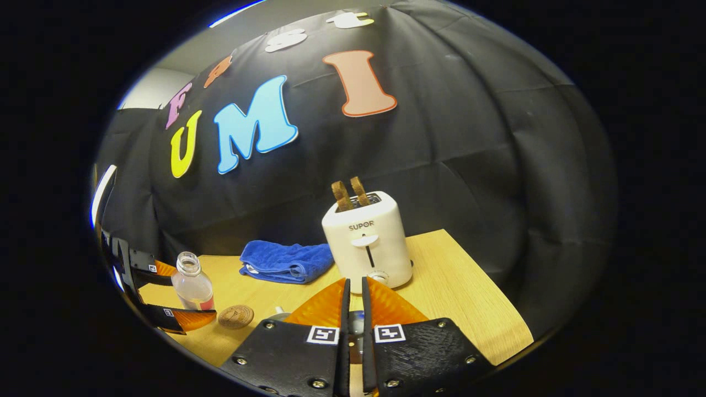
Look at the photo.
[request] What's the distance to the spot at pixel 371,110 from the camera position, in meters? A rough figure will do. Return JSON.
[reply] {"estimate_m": 0.43}
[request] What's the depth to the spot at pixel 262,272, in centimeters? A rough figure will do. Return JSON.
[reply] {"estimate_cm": 39}
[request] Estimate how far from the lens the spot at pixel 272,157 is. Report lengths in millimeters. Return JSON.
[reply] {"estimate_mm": 461}
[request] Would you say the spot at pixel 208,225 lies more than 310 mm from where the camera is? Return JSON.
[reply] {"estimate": true}
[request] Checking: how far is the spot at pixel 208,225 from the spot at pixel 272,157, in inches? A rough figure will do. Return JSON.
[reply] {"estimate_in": 18}
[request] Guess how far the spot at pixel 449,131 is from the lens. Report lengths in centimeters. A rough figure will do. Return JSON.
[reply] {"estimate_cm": 39}
